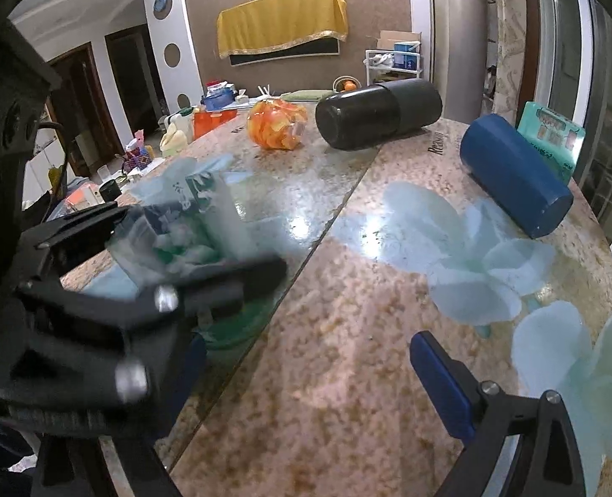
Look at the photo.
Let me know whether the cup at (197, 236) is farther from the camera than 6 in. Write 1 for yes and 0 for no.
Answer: 0
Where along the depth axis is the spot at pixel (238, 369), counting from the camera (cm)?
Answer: 12.6 cm
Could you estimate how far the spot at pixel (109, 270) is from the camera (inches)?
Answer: 7.7 in
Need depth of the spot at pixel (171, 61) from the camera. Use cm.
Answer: 205.4 cm
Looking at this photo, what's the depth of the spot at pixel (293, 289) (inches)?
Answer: 6.3 in
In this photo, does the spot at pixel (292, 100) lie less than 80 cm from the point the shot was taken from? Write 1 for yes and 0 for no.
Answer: 0
